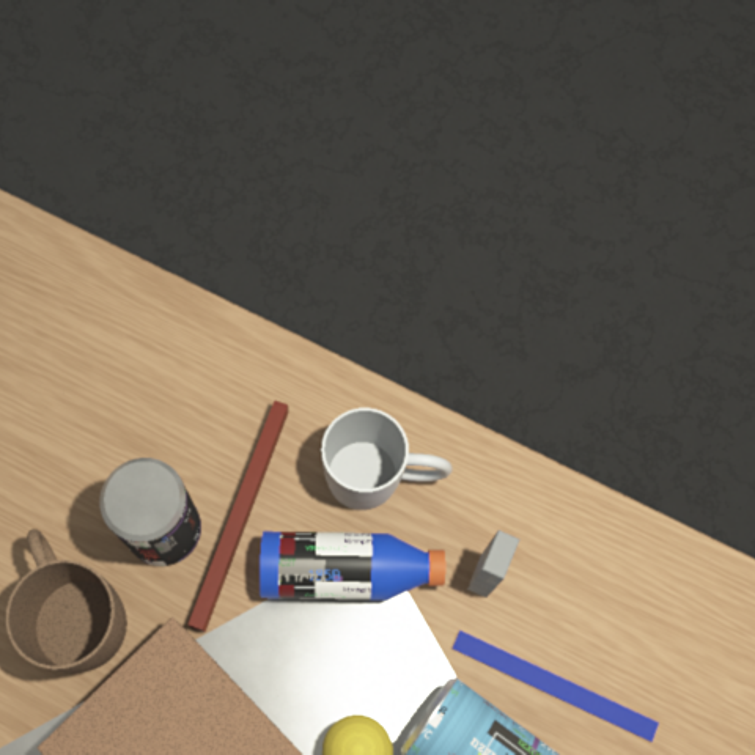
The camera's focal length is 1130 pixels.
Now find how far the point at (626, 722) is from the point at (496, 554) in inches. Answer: Around 7.7 inches.
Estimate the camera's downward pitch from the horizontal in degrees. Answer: Around 71 deg.
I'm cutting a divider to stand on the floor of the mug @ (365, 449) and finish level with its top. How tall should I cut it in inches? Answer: Around 3.3 inches.
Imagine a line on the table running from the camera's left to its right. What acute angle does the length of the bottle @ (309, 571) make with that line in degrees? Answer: Around 0 deg.
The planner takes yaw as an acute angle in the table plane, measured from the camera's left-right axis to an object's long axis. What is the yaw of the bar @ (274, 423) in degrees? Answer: Around 71 deg.
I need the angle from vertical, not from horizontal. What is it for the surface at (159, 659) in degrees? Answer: Around 90 deg.
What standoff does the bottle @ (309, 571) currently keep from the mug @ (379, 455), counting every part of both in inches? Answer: Around 0.9 inches.
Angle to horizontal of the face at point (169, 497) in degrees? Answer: Around 0 deg.
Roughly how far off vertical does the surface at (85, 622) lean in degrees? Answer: Around 90 deg.
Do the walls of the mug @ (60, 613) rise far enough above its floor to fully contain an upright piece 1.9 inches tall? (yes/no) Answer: Yes.
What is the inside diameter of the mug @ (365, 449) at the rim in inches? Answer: Around 2.6 inches.
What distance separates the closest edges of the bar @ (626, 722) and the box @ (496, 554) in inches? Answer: Around 1.4 inches.
